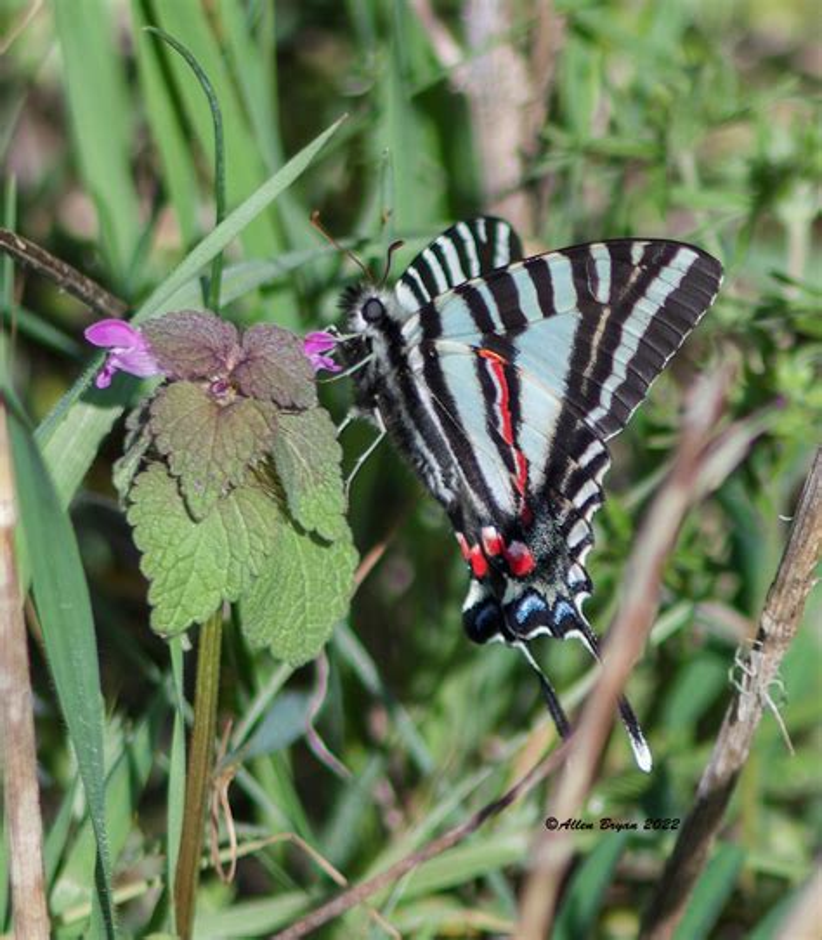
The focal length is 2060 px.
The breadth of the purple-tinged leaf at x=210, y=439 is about 11 mm.
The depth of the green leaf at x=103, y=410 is 214 mm.
